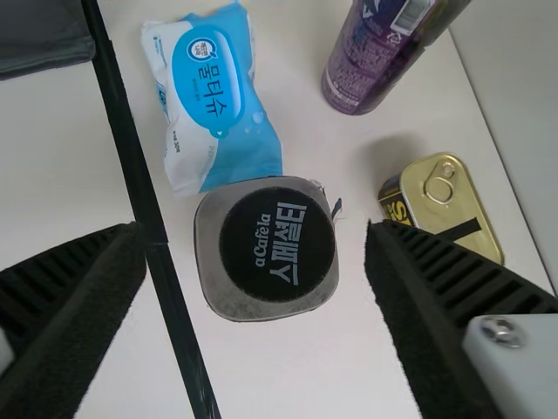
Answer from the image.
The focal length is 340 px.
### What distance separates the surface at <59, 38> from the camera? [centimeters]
26.2 centimeters

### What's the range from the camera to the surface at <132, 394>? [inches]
10.0 inches

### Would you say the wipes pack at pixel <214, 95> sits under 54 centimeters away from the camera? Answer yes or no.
Yes

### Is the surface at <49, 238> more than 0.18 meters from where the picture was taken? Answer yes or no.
Yes

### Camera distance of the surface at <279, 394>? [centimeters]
26.6 centimeters

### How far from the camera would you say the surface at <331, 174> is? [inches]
11.6 inches

